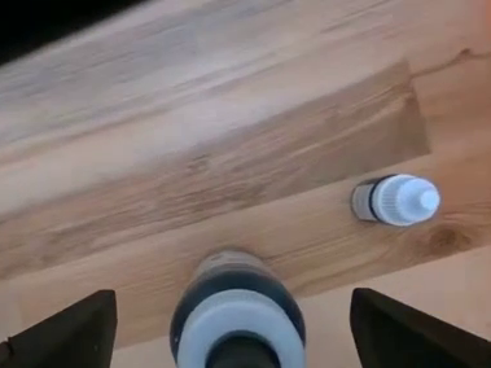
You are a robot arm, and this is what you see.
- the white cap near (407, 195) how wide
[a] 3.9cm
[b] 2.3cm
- [b] 2.3cm
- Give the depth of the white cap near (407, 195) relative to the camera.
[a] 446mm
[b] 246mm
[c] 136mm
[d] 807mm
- [c] 136mm
